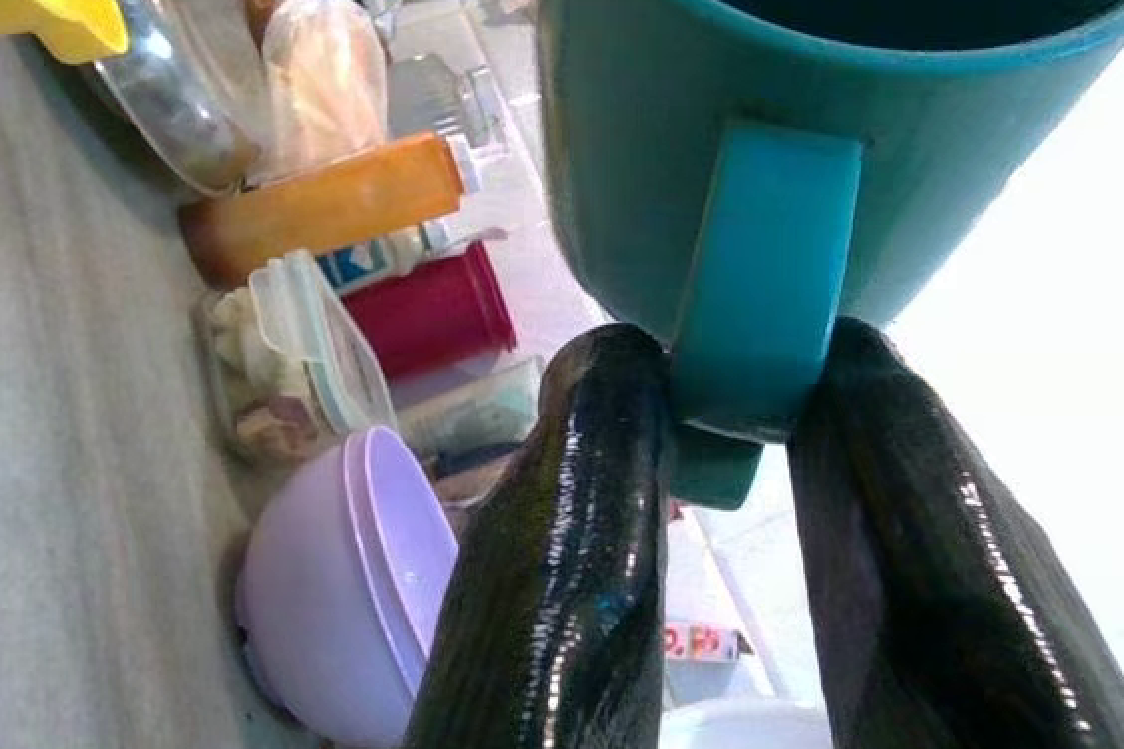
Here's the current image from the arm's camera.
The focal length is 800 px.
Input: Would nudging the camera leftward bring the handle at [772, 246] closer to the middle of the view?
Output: no
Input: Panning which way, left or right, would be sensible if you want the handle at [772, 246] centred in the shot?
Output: right
